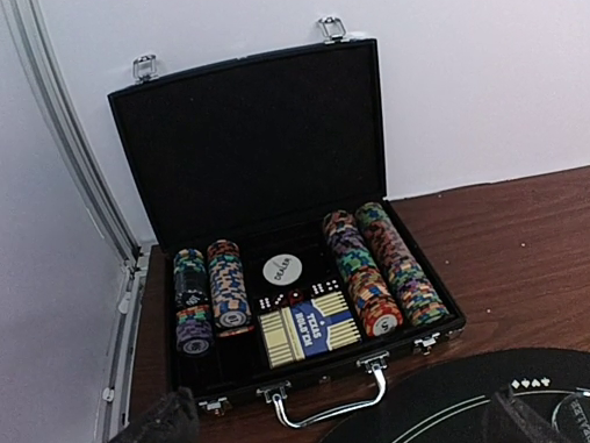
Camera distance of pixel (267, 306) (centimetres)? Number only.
41.0
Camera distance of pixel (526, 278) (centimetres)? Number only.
40.3
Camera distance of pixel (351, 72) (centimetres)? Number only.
41.5
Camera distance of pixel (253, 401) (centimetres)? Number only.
34.5
